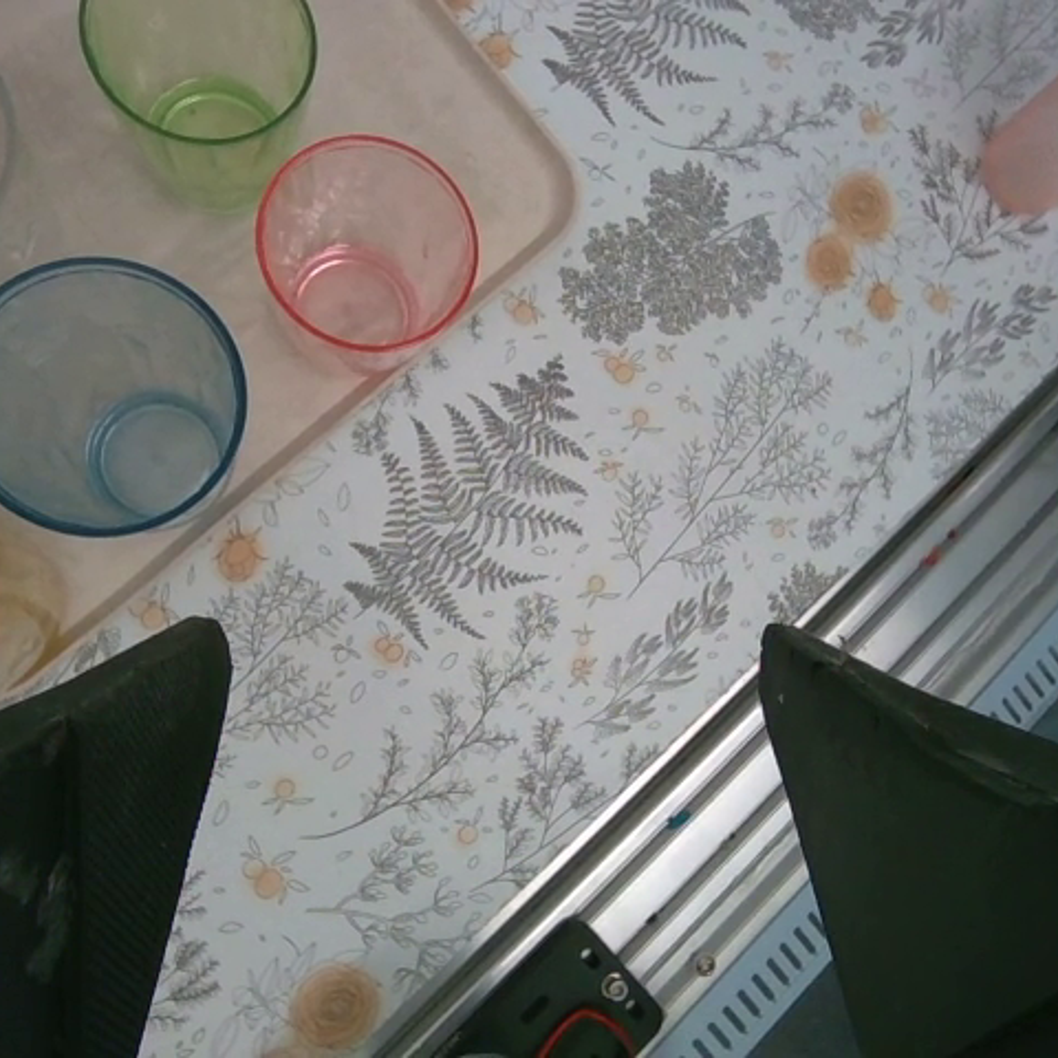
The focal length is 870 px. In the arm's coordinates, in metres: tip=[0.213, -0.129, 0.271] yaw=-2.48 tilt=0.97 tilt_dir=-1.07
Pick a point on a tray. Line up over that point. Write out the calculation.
Tray: pixel (400, 76)
Where the gripper would land: (371, 617)
Gap right in the image ≈ 0.011 m
Gap up in the image ≈ 0.266 m
Image right, in the arm's axes = (cos(yaw), sin(yaw)) = (cos(-2.48), sin(-2.48)) = (-0.789, -0.614)
Image up, in the arm's axes = (-sin(yaw), cos(yaw)) = (0.614, -0.789)
Move = gap right * image right + gap up * image up = 0.011 * (-0.789, -0.614) + 0.266 * (0.614, -0.789) = (0.155, -0.217) m
Goal = tip + move = (0.213, -0.129) + (0.155, -0.217) = (0.368, -0.346) m
Distance to move = sqrt(0.155^2 + (-0.217)^2) = 0.267 m
Already lined up (within 0.02 m)? 0.267 >= 0.02, so no
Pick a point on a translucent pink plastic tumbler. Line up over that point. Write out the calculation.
Translucent pink plastic tumbler: pixel (366, 232)
Where the gripper would land: (371, 617)
Gap right in the image ≈ -0.006 m
Gap up in the image ≈ 0.176 m
Image right, in the arm's axes = (cos(yaw), sin(yaw)) = (cos(-2.48), sin(-2.48)) = (-0.789, -0.614)
Image up, in the arm's axes = (-sin(yaw), cos(yaw)) = (0.614, -0.789)
Move = gap right * image right + gap up * image up = -0.006 * (-0.789, -0.614) + 0.176 * (0.614, -0.789) = (0.113, -0.135) m
Goal = tip + move = (0.213, -0.129) + (0.113, -0.135) = (0.326, -0.264) m
Distance to move = sqrt(0.113^2 + (-0.135)^2) = 0.176 m
Already lined up (within 0.02 m)? 0.176 >= 0.02, so no
